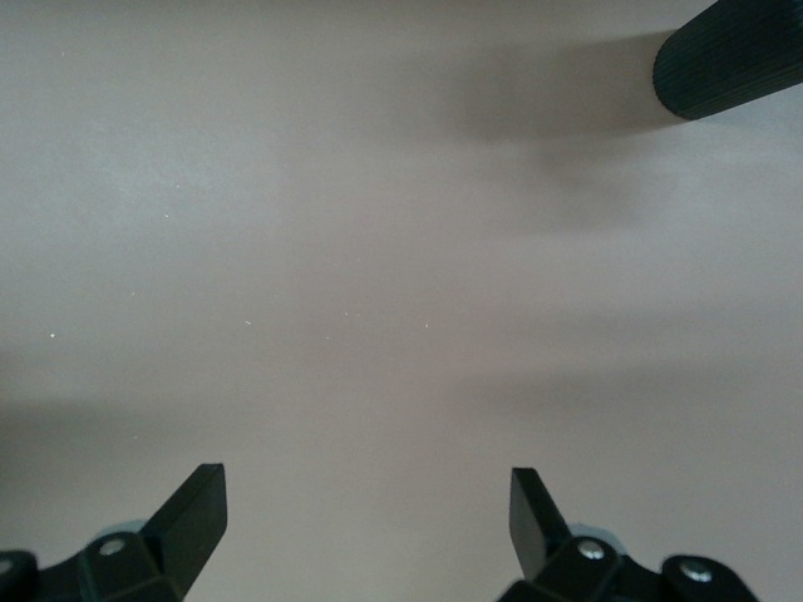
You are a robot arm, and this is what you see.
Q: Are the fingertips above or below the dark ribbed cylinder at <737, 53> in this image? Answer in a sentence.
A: In the image, the fingertips are below the dark ribbed cylinder at <737, 53>.
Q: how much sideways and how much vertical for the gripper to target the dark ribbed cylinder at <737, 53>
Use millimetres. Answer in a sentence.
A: It needs 283 mm right and 235 mm up.
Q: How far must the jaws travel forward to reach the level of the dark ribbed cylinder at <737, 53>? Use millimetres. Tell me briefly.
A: 253 mm along the approach axis.
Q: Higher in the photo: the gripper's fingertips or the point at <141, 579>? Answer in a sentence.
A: In the photo, the gripper's fingertips appear higher than the point at <141, 579>.
